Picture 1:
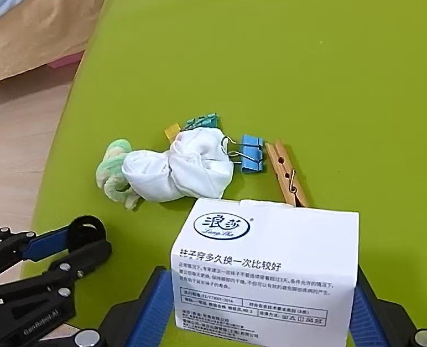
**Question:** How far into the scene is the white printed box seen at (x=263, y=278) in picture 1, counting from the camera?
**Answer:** 10.7 centimeters.

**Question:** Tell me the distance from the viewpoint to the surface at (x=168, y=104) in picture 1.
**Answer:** Approximately 29.4 centimeters.

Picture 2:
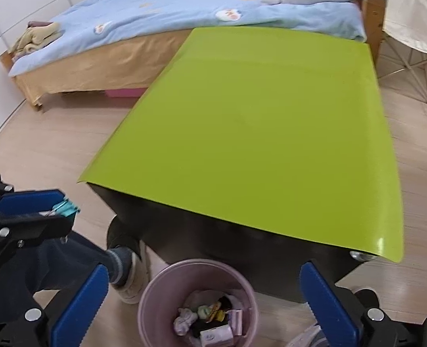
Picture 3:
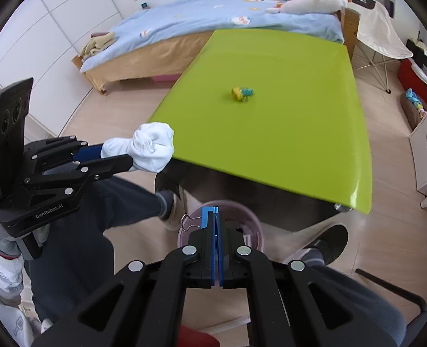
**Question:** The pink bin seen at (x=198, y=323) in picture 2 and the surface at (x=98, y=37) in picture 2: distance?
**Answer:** My estimate is 105.3 centimeters.

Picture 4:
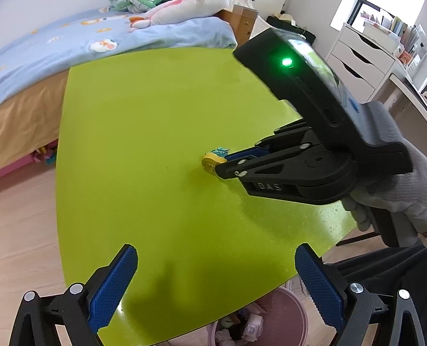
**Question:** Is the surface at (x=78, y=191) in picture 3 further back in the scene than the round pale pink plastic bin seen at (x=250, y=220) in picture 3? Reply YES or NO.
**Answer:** NO

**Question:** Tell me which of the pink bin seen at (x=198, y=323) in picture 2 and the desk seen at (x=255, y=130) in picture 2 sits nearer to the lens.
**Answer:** Should be the desk.

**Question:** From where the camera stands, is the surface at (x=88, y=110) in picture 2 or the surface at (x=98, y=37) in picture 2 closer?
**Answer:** The surface at (x=98, y=37) in picture 2.

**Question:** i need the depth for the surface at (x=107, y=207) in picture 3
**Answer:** Around 28.5 centimeters.

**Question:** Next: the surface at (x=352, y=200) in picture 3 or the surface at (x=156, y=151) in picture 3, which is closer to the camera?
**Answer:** The surface at (x=156, y=151) in picture 3 is the nearer one.

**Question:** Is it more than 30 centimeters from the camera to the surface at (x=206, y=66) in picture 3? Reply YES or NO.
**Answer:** YES

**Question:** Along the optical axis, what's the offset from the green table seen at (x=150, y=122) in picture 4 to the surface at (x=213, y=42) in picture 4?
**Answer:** 24.2 centimeters, approximately.

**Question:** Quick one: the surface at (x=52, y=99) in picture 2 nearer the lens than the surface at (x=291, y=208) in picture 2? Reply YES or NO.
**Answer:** NO

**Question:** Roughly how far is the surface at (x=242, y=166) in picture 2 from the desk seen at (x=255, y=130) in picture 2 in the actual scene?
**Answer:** Looks like 6.9 centimeters.

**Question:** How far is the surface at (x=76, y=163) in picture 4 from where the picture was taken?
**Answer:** Looks like 20.9 centimeters.

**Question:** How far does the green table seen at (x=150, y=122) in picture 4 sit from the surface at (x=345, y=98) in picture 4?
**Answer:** I'd say 25.1 centimeters.

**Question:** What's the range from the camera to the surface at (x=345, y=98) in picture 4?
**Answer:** 8.4 centimeters, roughly.

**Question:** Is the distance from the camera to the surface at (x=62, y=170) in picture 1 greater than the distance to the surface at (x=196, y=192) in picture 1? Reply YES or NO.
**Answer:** YES

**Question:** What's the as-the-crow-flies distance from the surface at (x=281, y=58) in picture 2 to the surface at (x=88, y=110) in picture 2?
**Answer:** roughly 114.3 centimeters

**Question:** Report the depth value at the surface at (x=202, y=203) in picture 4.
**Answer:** About 21.1 centimeters from the camera.

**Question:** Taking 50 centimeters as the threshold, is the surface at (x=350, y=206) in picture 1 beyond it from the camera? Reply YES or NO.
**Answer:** NO

